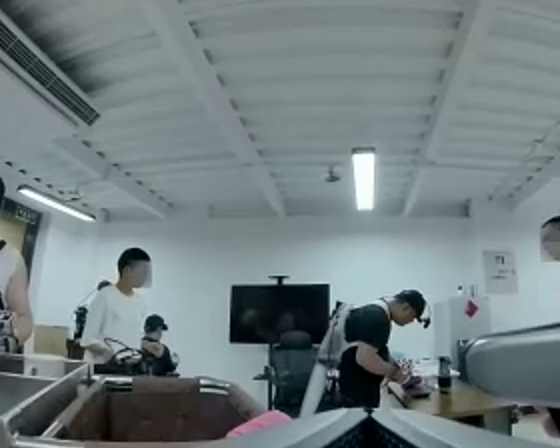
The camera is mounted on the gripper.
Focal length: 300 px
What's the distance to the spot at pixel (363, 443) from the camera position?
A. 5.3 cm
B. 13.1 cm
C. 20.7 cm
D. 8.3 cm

D

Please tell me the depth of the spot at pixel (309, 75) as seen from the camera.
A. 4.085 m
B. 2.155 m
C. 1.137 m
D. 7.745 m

B

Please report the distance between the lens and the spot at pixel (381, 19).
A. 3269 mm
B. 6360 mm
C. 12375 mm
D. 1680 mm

D

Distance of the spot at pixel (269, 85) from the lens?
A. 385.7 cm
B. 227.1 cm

B

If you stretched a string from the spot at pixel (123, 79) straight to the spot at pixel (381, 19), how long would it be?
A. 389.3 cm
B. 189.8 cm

B

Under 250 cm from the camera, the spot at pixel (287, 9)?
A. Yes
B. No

A

